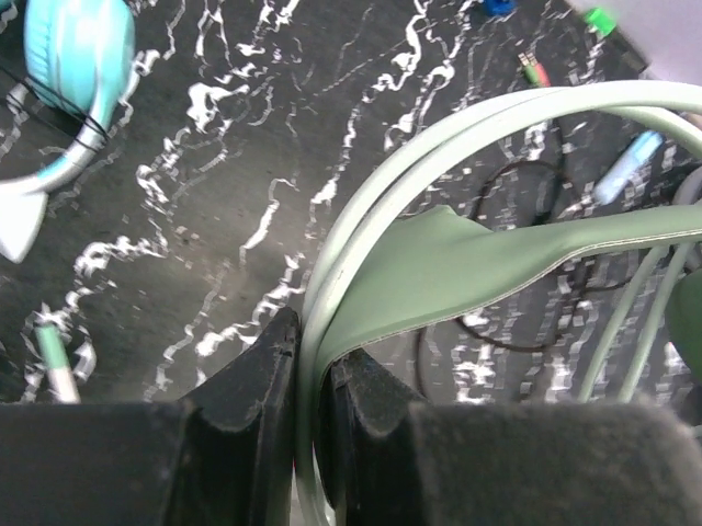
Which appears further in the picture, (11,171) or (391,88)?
(391,88)

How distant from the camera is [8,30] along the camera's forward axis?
1.052ft

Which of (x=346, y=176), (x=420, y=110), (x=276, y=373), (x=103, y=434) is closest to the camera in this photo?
(x=103, y=434)

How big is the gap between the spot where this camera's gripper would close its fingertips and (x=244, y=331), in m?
0.245

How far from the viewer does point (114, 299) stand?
340 millimetres

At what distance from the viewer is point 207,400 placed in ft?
0.262

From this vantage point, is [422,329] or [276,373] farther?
[422,329]

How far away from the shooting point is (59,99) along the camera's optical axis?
11.36 inches

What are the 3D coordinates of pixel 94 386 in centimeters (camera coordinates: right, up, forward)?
(-18.6, -9.0, 33.0)

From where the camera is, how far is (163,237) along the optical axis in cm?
35.8

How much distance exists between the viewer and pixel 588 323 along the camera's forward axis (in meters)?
0.540

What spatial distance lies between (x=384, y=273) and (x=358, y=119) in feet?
1.132

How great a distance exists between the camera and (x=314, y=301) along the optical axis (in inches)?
4.56

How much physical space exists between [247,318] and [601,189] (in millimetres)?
426

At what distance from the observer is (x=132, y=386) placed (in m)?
0.341

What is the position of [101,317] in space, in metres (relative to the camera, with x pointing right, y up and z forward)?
(-0.183, -0.040, 0.335)

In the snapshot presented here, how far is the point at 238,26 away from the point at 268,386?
38.7 cm

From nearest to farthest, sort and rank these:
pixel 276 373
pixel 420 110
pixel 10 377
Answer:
1. pixel 276 373
2. pixel 10 377
3. pixel 420 110

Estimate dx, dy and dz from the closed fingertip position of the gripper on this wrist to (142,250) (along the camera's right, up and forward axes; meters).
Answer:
(-0.146, 0.029, 0.201)

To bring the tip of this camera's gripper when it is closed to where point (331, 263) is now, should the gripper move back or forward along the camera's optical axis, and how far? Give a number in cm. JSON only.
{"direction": "back", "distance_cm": 3.2}

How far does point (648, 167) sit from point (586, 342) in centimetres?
23.9

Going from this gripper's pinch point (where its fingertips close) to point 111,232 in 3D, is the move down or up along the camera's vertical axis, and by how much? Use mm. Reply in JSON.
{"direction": "up", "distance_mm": 42}

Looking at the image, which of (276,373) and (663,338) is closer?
(276,373)

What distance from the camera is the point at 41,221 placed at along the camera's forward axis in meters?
0.321

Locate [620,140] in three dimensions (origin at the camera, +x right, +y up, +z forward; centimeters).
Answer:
(31.9, 14.5, 58.3)

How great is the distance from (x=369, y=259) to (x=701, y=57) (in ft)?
2.192

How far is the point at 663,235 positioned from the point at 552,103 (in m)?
0.043
